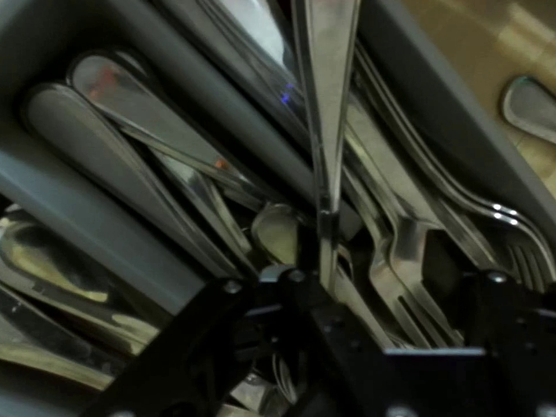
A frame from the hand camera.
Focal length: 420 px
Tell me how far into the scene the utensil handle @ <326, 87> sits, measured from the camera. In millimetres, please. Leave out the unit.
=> 134
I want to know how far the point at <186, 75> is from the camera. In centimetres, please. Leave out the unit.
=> 14.8
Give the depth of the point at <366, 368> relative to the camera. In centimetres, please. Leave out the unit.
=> 7.9
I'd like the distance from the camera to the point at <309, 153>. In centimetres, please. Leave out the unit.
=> 15.7
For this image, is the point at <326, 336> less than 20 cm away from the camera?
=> yes
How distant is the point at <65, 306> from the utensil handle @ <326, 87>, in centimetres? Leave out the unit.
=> 11.2
